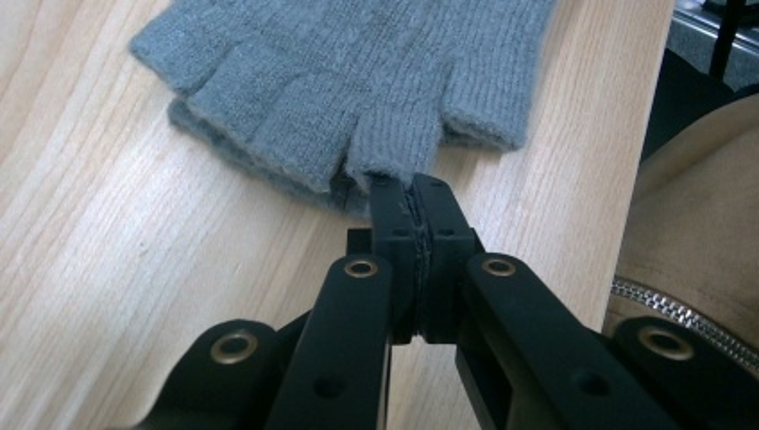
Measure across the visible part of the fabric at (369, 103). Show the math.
Actual span ≈ 12.6 cm
Edge pixels: (174, 103), (528, 103)
Span in the image = 528 − 174 = 354 px
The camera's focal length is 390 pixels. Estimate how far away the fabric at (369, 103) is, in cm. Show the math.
Distance = focal length × actual span / span in the image = 390 × 12.6 / 354 = 13.9 cm
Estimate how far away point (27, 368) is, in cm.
11.5
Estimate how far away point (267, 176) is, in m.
0.14
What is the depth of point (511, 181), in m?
0.14
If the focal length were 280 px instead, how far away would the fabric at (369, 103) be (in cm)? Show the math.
Distance = focal length × actual span / span in the image = 280 × 12.6 / 354 = 10.0 cm
